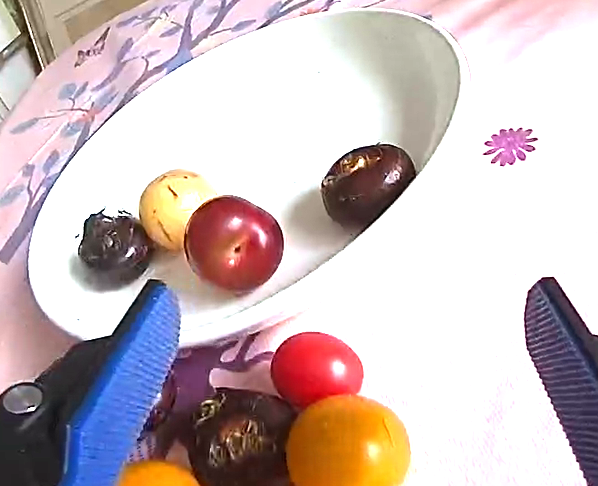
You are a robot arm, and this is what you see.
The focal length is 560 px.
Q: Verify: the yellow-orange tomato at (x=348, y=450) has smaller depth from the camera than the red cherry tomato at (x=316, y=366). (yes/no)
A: yes
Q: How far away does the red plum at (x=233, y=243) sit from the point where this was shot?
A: 221 mm
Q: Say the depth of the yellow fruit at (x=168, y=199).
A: 263 mm
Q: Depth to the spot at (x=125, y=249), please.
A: 270 mm
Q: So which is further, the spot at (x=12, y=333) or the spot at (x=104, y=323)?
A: the spot at (x=12, y=333)
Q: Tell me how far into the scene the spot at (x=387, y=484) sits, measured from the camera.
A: 153 mm
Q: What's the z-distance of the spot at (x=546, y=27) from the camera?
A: 288 mm
